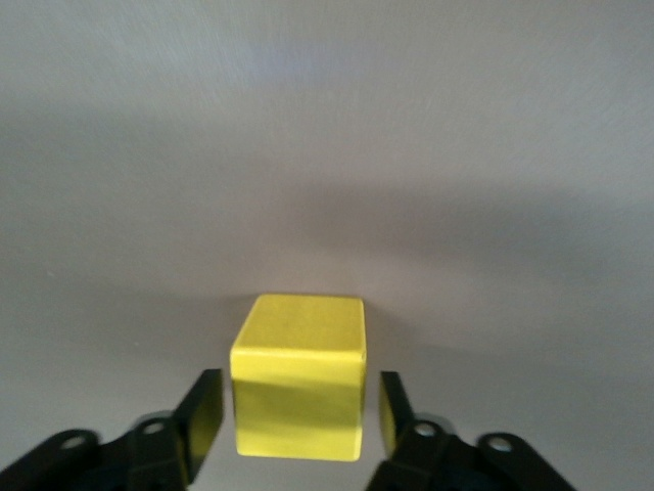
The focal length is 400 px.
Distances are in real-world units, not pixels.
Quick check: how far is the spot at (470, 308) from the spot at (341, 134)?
~0.099 meters
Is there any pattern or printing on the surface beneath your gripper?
No, the surface is plain grey with only soft shadows and a faint sheen.
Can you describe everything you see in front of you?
A yellow block sits on a plain grey surface, between the two black fingers of my gripper. Soft shadows fall across the surface, and nothing else is in view.
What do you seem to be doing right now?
I seem to be lining up my gripper to grasp a block, or releasing it.
